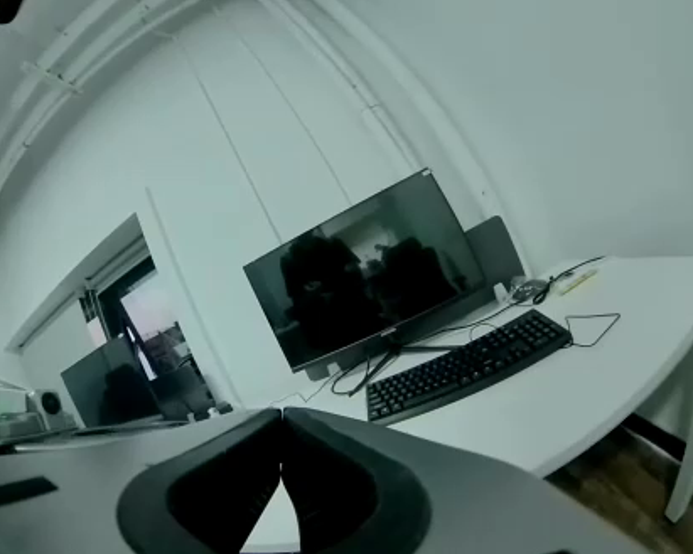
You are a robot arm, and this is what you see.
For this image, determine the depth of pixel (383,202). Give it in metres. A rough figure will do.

0.73 metres

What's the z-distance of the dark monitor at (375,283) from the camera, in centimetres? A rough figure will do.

73 centimetres

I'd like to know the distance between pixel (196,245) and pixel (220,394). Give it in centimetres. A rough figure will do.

68 centimetres

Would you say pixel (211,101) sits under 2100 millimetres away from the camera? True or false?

true

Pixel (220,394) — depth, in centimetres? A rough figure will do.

95 centimetres

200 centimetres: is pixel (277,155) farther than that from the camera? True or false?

false

